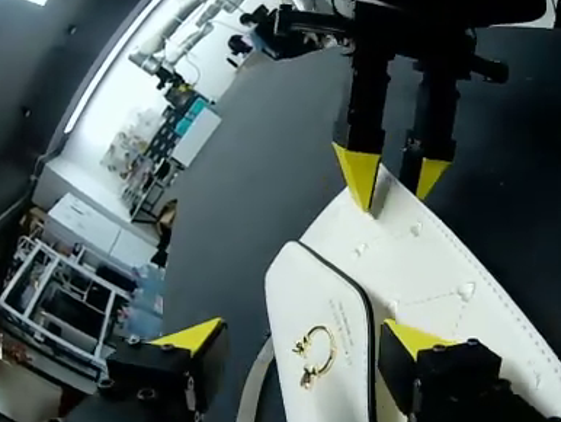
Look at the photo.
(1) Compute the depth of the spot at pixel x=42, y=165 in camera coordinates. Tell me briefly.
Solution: Estimated at 4.668 meters.
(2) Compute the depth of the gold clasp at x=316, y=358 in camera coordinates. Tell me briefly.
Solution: Estimated at 0.150 meters.
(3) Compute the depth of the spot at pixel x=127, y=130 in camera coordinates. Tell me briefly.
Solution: Estimated at 5.241 meters.
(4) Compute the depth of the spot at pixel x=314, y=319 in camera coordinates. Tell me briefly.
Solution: Estimated at 0.166 meters.
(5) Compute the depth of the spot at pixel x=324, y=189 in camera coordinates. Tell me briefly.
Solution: Estimated at 0.347 meters.
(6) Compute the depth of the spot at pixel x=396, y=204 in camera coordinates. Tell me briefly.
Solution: Estimated at 0.167 meters.
